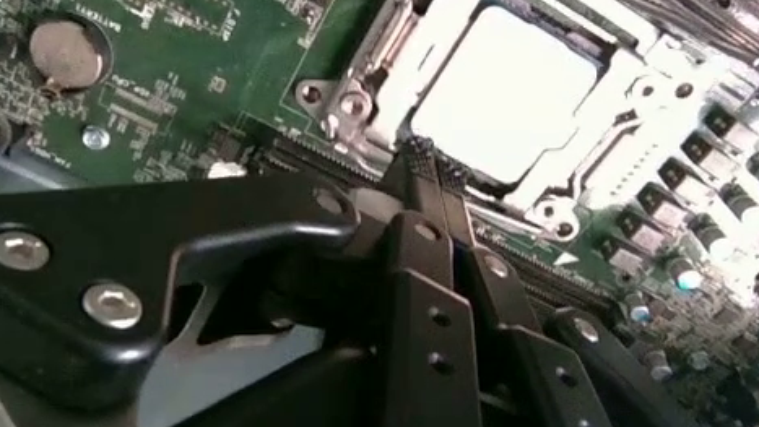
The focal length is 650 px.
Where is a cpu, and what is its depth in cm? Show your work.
Pixel: (512, 86)
Opposite edges: (467, 164), (546, 33)
Span in the image = sqrt((546 - 467)^2 + (164 - 33)^2) = 153 px
Real span ≈ 4.3 cm
Depth = focal length * real span / span in the image = 650 * 4.3 / 153 = 18.3 cm
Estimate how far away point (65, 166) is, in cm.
20.6
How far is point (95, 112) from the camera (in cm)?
19.6
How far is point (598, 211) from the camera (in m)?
0.211
